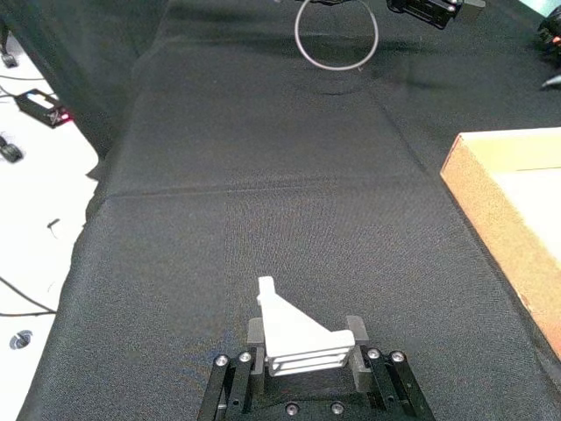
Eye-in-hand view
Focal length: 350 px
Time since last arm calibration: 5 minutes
1. Depth estimate for the spot at pixel (x=503, y=91), please. (Unit: inches)
Approximately 15.0 in
2. If I'm looking through this camera, how far away is the spot at pixel (x=166, y=167)? (Unit: inches)
Approximately 10.8 in
3. For this photo, is the spot at pixel (x=294, y=337) or the spot at pixel (x=80, y=58) closer to the camera?
The spot at pixel (x=294, y=337)
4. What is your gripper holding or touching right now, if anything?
My gripper is holding a white, roughly triangular piece with ridges along its bottom edge.
5. How far away does the spot at pixel (x=380, y=243) sit from the point where this was shot? (Unit: inches)
Approximately 9.2 in
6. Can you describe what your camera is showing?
My gripper is in front of a surface covered in dark cloth, with an open box on the right, a pale ring near the top, and a white area with cables on the left.
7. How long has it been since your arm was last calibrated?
It has been 5 minutes since my arm was last calibrated.
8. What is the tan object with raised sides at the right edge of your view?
A cardboard box
